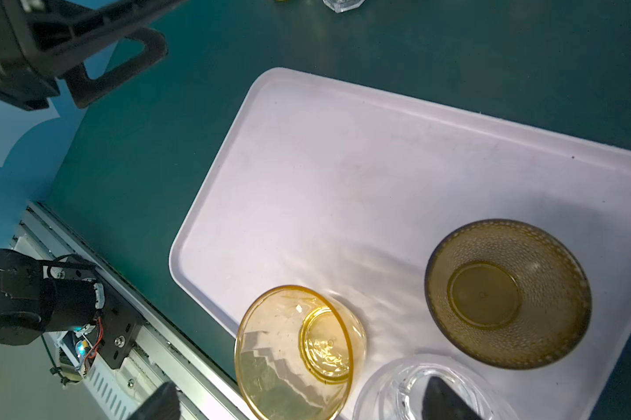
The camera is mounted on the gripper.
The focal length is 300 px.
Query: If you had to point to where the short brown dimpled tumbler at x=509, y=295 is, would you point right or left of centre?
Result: right
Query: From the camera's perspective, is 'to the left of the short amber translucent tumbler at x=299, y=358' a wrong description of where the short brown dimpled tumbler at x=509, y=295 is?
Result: yes
